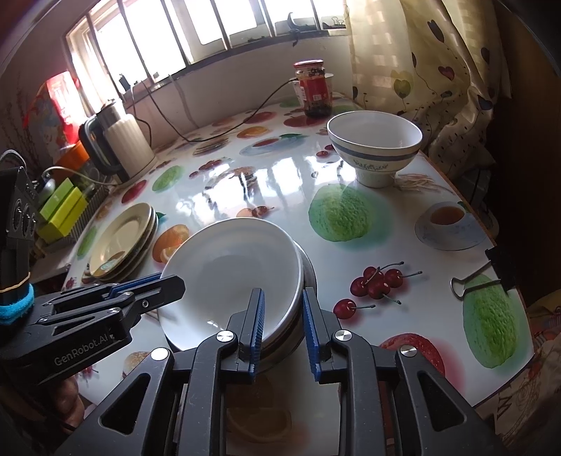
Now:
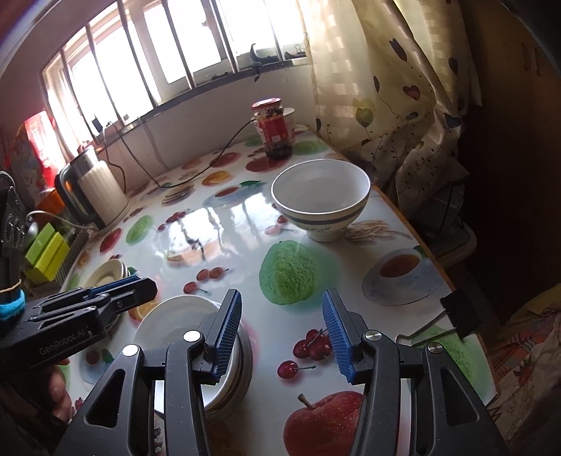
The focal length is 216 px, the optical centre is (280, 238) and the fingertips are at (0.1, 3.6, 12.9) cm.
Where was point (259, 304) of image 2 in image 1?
[311, 241]
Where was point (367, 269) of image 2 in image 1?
[417, 215]
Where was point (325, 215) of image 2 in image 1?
[385, 151]
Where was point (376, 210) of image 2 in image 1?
[419, 167]
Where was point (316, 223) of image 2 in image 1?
[375, 159]
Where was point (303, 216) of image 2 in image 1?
[363, 149]
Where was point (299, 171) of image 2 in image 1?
[351, 117]
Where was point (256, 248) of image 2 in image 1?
[303, 191]
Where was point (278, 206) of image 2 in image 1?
[337, 140]
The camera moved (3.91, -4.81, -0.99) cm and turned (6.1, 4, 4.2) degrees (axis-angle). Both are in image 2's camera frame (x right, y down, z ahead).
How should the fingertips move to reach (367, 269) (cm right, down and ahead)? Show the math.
In image 1: (417, 215)
Lens distortion: too large to triangulate
Estimated depth ≈ 22.3 cm
Right of the camera ≈ 9.6 cm
Down from the camera ≈ 3.4 cm
From the fingertips = (right, down, depth) - fingertips = (9.6, 3.4, 22.3) - (0.1, 3.6, 12.9) = (9.5, -0.2, 9.4) cm
Between the fingers? no
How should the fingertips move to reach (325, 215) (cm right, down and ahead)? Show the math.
In image 1: (385, 151)
Lens distortion: too large to triangulate
Estimated depth ≈ 19.7 cm
Right of the camera = (x - centre x) · depth / focal length = (325 - 280) · 19.7 / 216 = 4.1 cm
Down from the camera = (y - centre y) · depth / focal length = (215 - 238) · 19.7 / 216 = -2.1 cm
From the fingertips = (right, down, depth) - fingertips = (4.1, -2.1, 19.7) - (0.1, 3.6, 12.9) = (4.0, -5.7, 6.8) cm
Between the fingers? no
